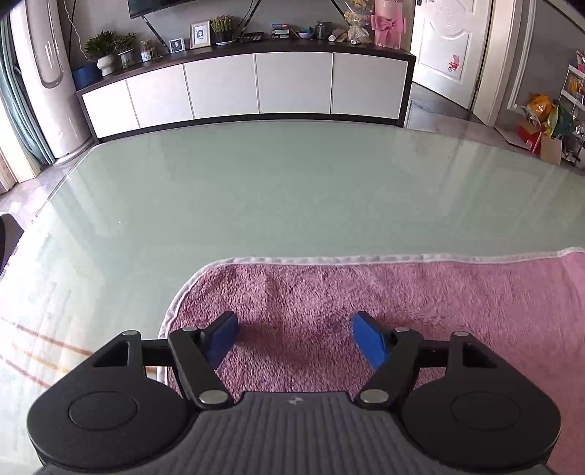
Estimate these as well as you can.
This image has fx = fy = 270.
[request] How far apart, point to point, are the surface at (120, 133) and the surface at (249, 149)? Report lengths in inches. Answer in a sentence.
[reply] I get 62.1 inches.
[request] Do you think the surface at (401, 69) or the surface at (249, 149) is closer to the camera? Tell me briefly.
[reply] Closer: the surface at (249, 149)
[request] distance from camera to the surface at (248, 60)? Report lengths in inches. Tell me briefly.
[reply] Close to 41.4 inches.
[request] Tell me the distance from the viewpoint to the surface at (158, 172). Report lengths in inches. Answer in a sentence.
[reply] I'd estimate 11.1 inches.
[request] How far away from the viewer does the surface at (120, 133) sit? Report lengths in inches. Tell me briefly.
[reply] Depth: 52.1 inches.
